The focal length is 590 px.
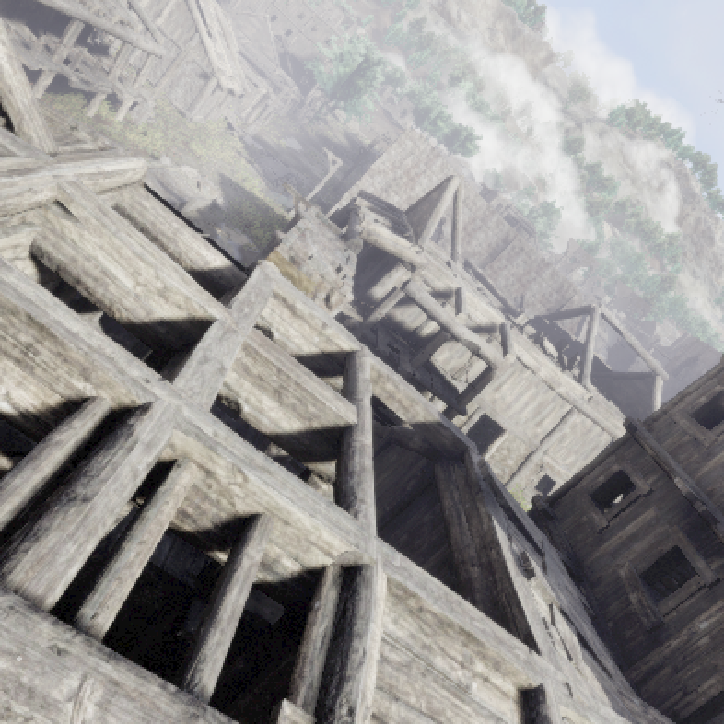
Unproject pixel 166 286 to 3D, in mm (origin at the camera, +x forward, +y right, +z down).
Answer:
(6477, -2092, -854)

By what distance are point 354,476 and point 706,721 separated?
657 centimetres

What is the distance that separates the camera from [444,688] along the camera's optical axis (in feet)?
16.9

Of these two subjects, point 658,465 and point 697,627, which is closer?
point 697,627

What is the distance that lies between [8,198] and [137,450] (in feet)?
9.19

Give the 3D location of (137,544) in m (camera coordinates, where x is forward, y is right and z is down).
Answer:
(4.12, -1.46, 1.17)

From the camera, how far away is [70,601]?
978cm

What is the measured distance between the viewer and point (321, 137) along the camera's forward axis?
7034 cm

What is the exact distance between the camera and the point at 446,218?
36.5m

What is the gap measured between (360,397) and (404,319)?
49.4ft

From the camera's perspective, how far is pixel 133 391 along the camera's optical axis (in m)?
4.64

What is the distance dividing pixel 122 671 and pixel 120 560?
96 centimetres

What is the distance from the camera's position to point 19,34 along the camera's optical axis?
21036 millimetres

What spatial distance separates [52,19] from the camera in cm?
2352

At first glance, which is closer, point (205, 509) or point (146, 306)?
point (205, 509)

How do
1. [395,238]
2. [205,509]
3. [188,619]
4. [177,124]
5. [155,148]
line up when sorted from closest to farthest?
[205,509] < [188,619] < [395,238] < [155,148] < [177,124]

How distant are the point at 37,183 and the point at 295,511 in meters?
4.00

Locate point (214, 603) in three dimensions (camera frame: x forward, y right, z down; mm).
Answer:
(4330, -999, 1637)

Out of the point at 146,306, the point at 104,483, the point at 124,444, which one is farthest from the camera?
the point at 146,306

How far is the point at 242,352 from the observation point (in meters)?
6.79

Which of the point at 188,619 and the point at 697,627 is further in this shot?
the point at 697,627

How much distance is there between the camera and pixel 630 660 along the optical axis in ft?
32.5

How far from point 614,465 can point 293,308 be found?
27.1ft
